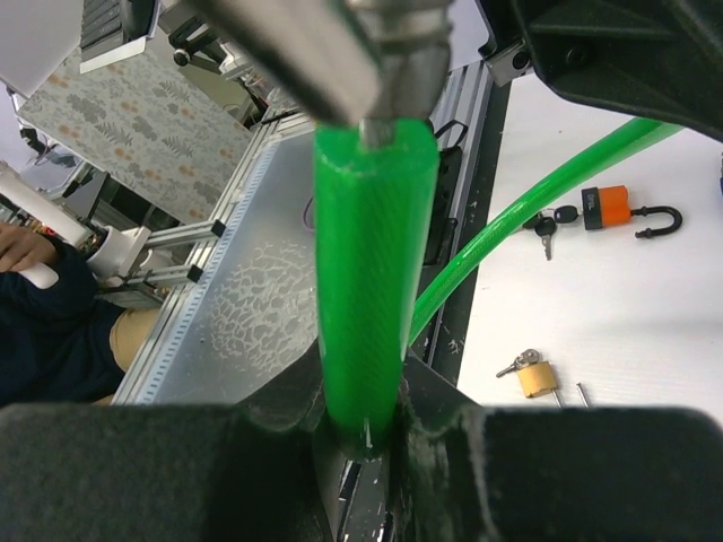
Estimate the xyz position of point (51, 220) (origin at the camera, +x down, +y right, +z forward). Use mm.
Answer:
(-118, -670, 933)

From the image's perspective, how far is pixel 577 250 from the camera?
45.9 cm

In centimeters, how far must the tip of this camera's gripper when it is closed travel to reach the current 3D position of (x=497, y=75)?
10.3

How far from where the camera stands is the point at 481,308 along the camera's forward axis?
1.586 feet

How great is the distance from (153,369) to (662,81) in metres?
0.81

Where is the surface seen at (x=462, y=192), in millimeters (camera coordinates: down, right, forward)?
(-112, 130, 595)

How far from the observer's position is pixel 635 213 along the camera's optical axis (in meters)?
0.44

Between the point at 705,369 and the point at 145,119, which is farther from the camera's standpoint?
the point at 145,119

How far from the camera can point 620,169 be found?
484 millimetres

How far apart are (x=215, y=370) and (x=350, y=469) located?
0.976 ft

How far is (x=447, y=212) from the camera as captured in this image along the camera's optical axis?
0.58 metres

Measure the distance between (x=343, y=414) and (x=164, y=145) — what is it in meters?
2.34

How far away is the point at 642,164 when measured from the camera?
0.47 m

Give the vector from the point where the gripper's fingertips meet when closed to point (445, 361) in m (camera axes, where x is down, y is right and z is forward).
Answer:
(0.074, 0.088, 0.330)

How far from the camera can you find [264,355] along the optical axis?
0.62 m

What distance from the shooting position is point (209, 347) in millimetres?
704

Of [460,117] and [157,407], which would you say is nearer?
[157,407]

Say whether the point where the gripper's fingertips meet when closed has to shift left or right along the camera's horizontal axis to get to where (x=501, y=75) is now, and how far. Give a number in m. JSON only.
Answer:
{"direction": "right", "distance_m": 0.049}

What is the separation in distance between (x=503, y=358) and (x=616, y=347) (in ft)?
0.33

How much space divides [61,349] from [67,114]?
1.34 meters

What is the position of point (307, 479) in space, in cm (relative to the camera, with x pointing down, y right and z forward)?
(2.8, -0.8, 6.0)

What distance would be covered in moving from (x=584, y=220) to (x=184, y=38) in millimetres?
1346

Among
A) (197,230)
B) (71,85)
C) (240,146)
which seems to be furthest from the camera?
(240,146)

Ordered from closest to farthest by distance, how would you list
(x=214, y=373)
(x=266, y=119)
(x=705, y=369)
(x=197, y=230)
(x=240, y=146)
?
(x=705, y=369)
(x=214, y=373)
(x=197, y=230)
(x=266, y=119)
(x=240, y=146)

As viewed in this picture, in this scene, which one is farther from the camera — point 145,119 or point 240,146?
point 240,146

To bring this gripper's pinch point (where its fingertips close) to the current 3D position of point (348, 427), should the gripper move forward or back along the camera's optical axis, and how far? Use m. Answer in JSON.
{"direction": "back", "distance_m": 0.063}

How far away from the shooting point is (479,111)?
662 mm
